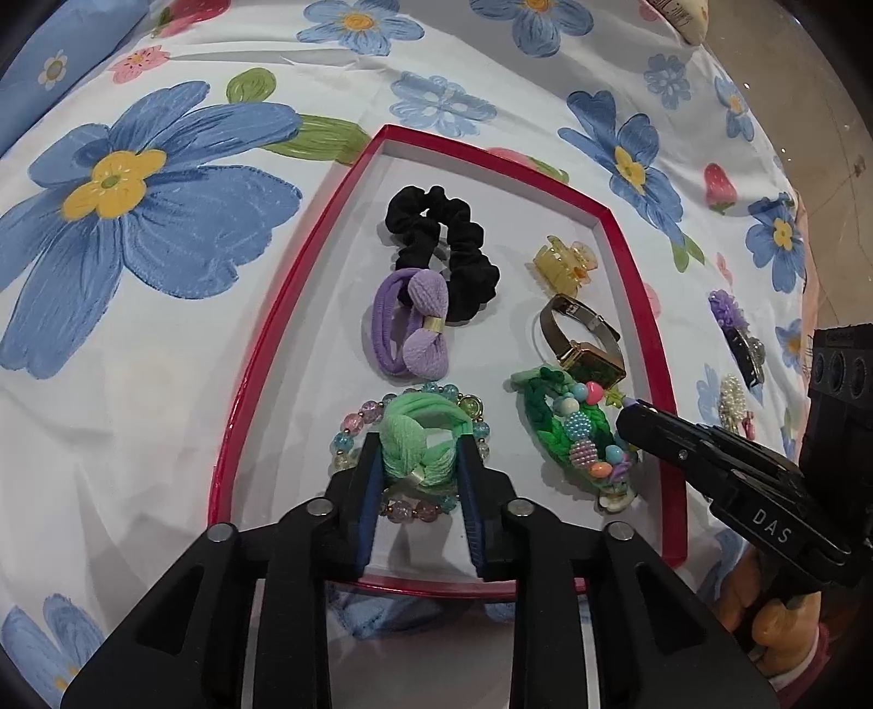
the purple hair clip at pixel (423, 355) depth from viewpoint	5.6 inches
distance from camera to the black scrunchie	6.6 inches
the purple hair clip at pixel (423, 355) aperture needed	1.3 inches
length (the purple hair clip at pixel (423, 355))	1.9 inches
